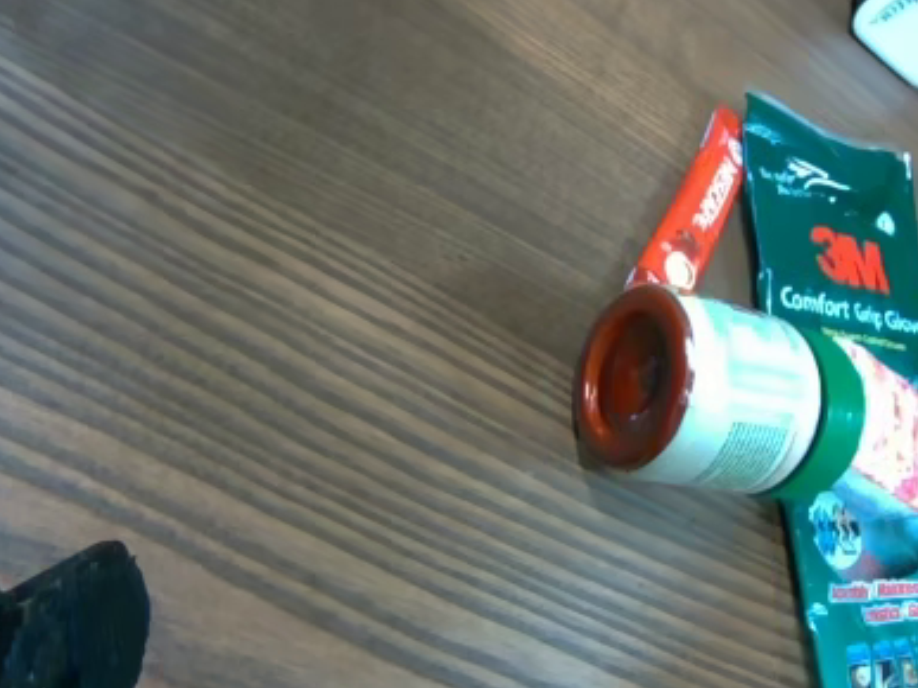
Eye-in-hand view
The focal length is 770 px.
**Question:** Determine the axial distance between the fingertips and the teal packet seen at (840, 283). Measure in centimeters. Leave out the unit.
**Answer:** 27.0

**Question:** Looking at this frame, should the TCP go left to align with the teal packet seen at (840, 283)? (yes/no)
**Answer:** No

